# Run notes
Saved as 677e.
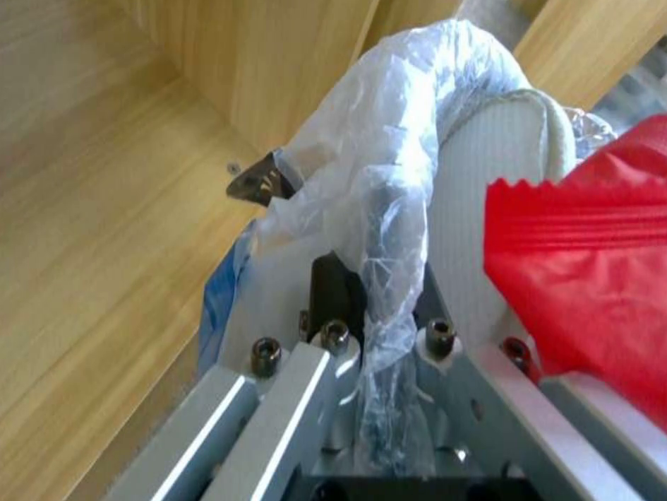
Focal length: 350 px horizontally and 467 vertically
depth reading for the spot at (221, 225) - 358 mm
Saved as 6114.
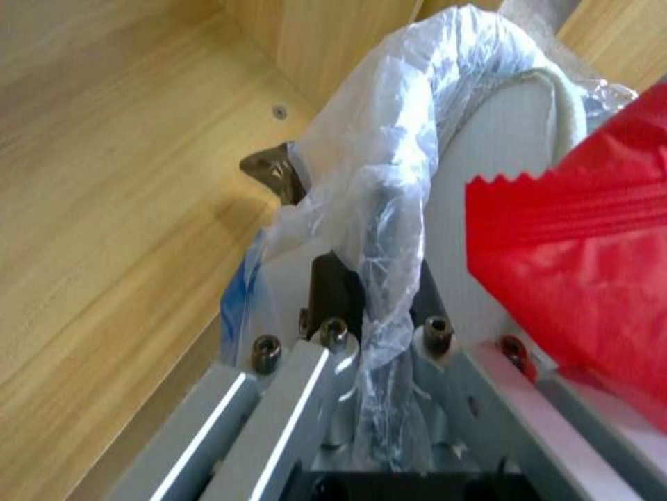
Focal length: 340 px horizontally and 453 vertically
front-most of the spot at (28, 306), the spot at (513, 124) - The spot at (513, 124)
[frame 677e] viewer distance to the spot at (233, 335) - 147 mm
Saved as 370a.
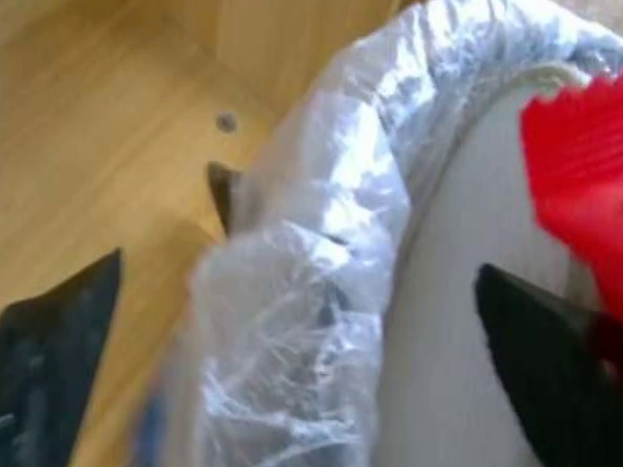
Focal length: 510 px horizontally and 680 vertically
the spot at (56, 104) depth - 332 mm
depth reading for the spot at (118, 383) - 261 mm
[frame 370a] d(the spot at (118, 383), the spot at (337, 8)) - 215 mm
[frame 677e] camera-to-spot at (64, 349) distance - 264 mm
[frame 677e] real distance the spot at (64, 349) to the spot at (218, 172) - 188 mm
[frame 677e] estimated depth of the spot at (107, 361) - 271 mm
